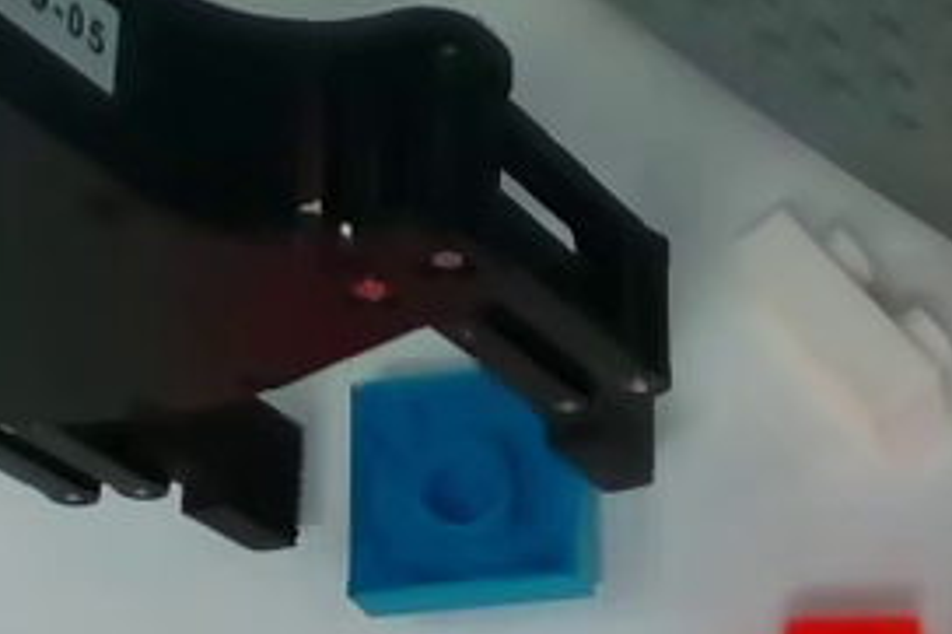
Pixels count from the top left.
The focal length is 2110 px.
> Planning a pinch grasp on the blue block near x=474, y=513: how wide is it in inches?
My estimate is 1.2 in.
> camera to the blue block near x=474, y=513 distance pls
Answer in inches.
I'd say 11.1 in.
